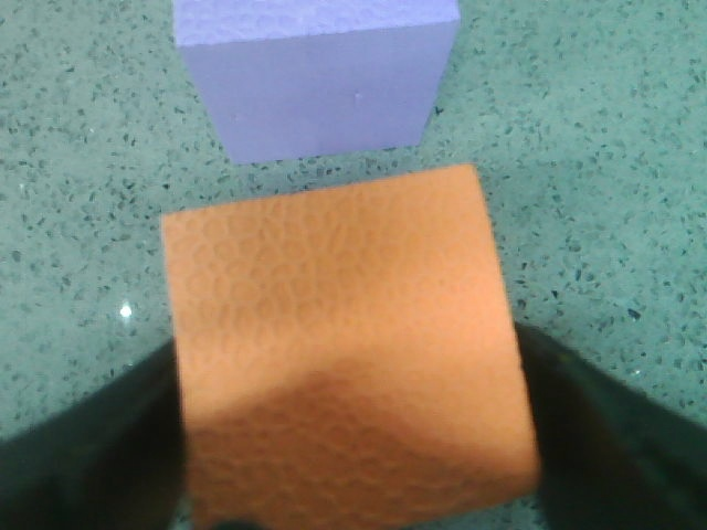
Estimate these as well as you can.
Question: Find the distance between the spot at pixel column 70, row 421 and the camera. Measure in cm.
Answer: roughly 7.6 centimetres

Question: Estimate depth: the spot at pixel column 322, row 351. Measure in cm.
Answer: roughly 9.0 centimetres

Question: How far does the camera sit from the spot at pixel column 400, row 277, in cm?
Answer: roughly 9.5 centimetres

Question: Could you estimate how far the spot at pixel column 324, row 484 is from the camera, in cm?
Answer: roughly 8.6 centimetres

Question: What's the distance from my viewpoint to the spot at pixel column 119, row 486, in cm?
Answer: roughly 7.7 centimetres

Question: i need the depth for the spot at pixel column 677, row 304
Measure in cm.
Answer: roughly 15.8 centimetres

Question: What's the camera's distance to the spot at pixel column 165, row 417, in cm?
Answer: roughly 8.7 centimetres

